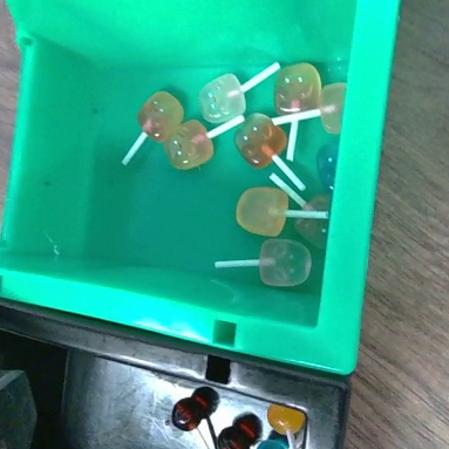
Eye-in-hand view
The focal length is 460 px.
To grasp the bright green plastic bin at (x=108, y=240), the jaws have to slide left.
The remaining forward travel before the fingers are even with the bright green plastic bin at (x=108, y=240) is 13.7 centimeters.
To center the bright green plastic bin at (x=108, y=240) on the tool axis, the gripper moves 6.8 centimeters left and 3.1 centimeters down.
